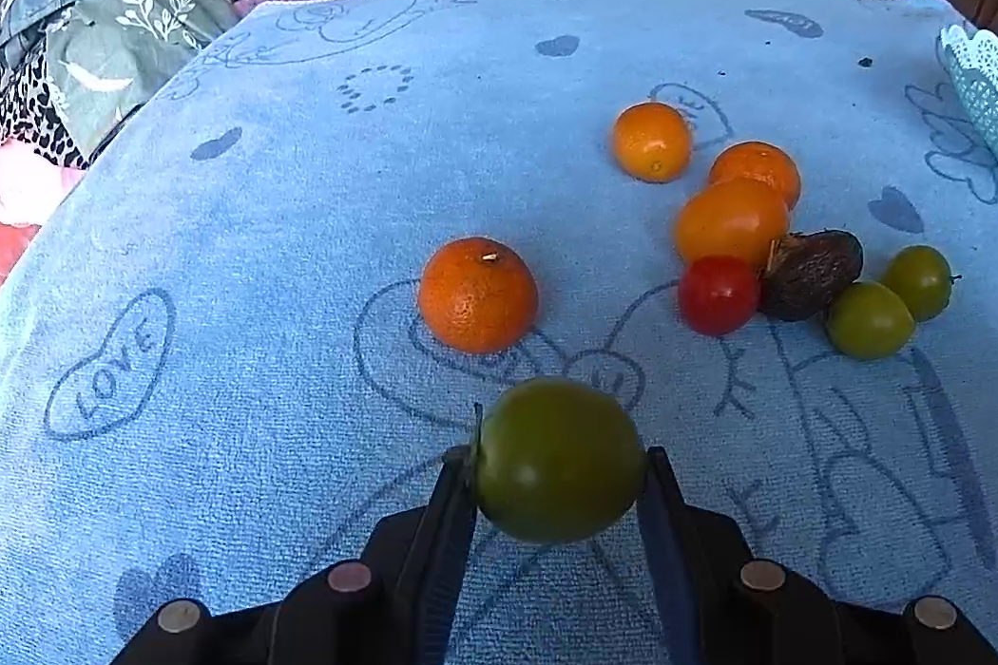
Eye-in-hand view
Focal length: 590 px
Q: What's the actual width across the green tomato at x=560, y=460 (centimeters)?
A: 3.1 cm.
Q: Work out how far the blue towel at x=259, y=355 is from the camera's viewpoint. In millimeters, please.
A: 193 mm.
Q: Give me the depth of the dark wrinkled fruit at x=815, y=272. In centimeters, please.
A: 18.2 cm.
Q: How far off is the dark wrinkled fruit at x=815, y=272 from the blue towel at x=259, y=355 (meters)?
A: 0.197 m.
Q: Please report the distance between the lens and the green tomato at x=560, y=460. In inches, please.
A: 3.9 in.
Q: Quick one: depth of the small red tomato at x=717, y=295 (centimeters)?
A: 18.8 cm.
